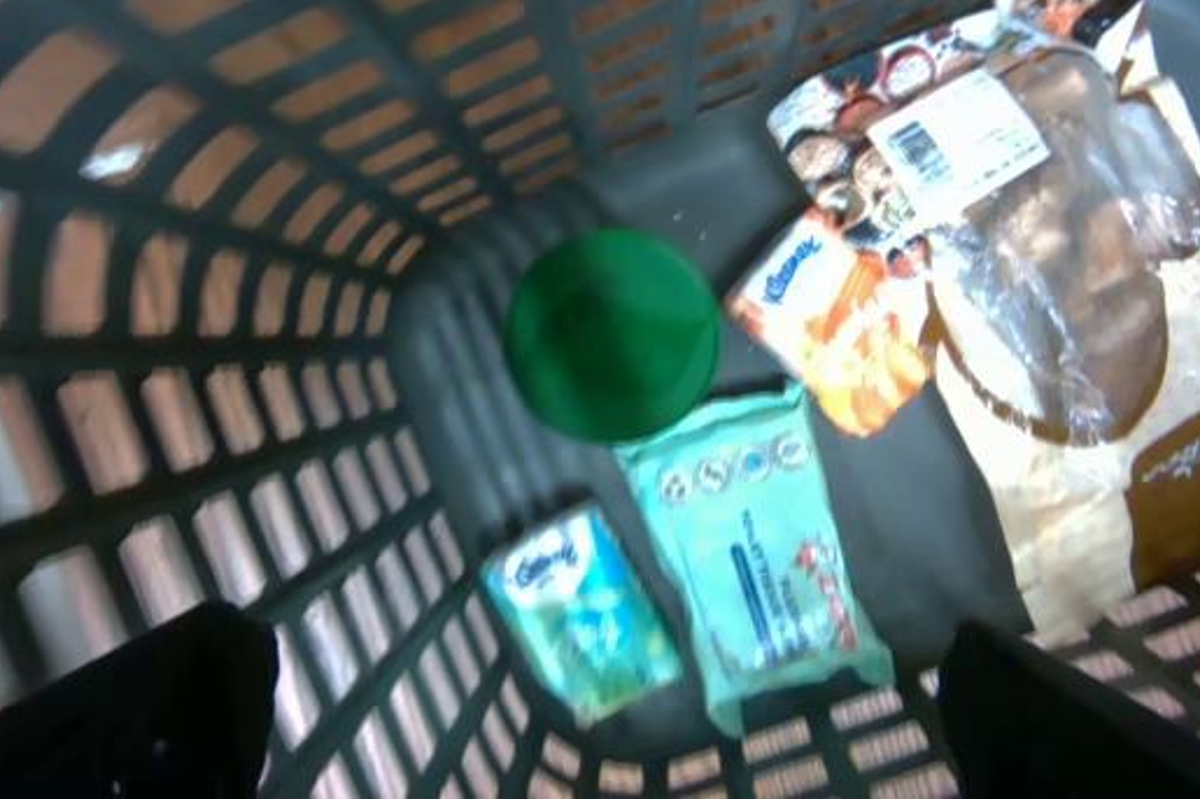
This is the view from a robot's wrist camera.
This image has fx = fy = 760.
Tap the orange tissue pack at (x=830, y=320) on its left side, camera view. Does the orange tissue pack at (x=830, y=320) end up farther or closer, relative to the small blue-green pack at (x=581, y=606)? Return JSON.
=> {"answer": "farther"}
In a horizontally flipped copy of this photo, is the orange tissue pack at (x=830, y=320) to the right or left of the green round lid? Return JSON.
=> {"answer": "left"}
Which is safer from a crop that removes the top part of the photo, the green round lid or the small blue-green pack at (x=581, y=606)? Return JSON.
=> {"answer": "the small blue-green pack"}
